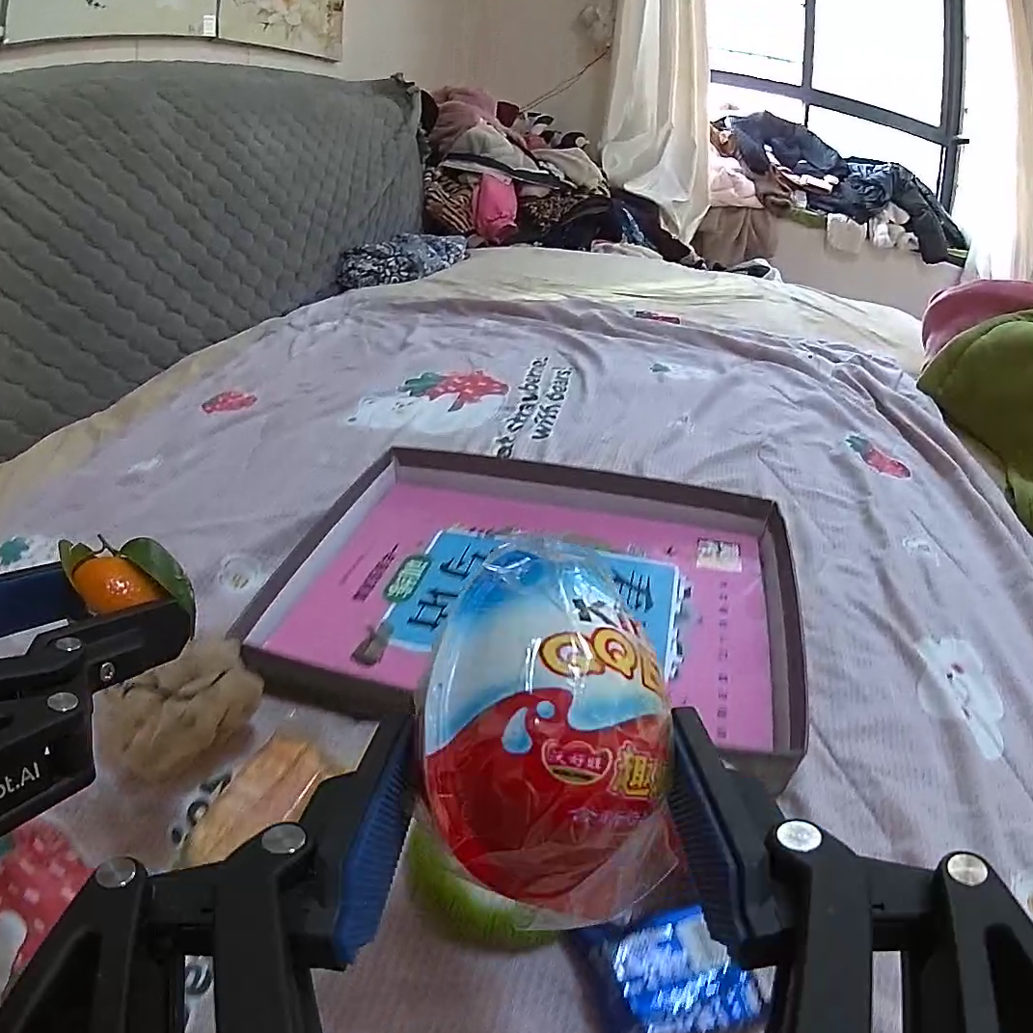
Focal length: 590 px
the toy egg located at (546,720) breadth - 43 millimetres
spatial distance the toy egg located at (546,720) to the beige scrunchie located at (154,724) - 224 millimetres
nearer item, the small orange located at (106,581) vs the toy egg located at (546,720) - the toy egg
